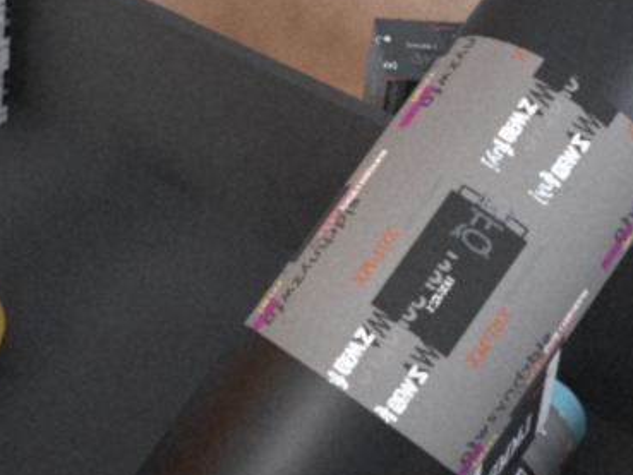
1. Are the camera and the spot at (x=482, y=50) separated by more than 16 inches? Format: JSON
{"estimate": false}
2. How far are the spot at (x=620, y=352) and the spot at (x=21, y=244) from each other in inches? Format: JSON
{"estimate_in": 13.6}
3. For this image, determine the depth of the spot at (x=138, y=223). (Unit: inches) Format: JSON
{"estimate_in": 25.3}
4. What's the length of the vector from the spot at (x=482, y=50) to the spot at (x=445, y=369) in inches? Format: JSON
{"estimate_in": 3.9}
